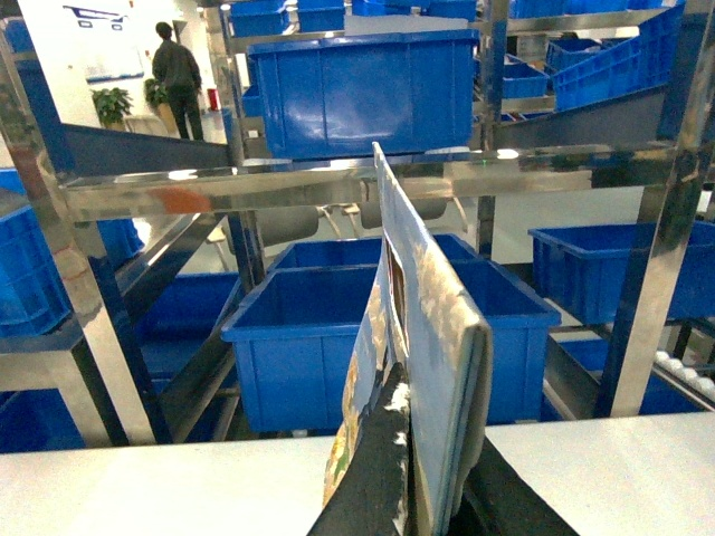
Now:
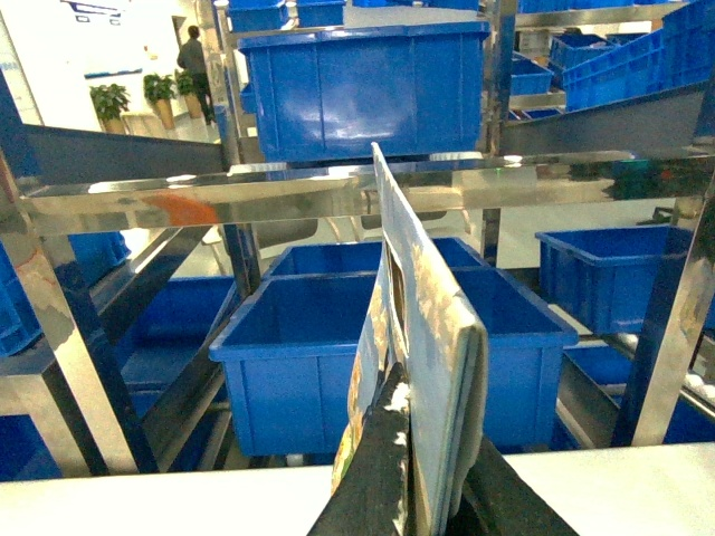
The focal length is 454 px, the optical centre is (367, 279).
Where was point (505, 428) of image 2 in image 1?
[496, 405]
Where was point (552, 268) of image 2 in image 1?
[544, 262]
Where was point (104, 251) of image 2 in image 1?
[121, 244]
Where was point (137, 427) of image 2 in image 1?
[156, 401]
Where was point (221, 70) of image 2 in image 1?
[228, 74]
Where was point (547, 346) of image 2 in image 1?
[533, 327]
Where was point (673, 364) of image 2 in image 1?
[644, 340]
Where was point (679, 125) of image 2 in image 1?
[648, 123]
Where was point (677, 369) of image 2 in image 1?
[648, 344]
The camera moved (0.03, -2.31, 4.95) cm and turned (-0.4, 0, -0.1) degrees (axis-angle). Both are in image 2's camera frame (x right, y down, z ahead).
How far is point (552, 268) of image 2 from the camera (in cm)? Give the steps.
In image 1: (544, 262)
Lens distortion: small
Corrected for the turn = (544, 262) rotated by (0.4, 0, 0.1) degrees = (544, 259)
Disparity in y = 259 - 268 = -9 px, too small to triangulate
Estimated depth ≈ 112.2 cm
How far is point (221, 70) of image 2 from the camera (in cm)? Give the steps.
In image 1: (228, 74)
Lens distortion: small
Corrected for the turn = (228, 74) rotated by (0.4, 0, 0.1) degrees = (228, 70)
Disparity in x = 228 - 221 = 7 px, too small to triangulate
Estimated depth ≈ 99.6 cm
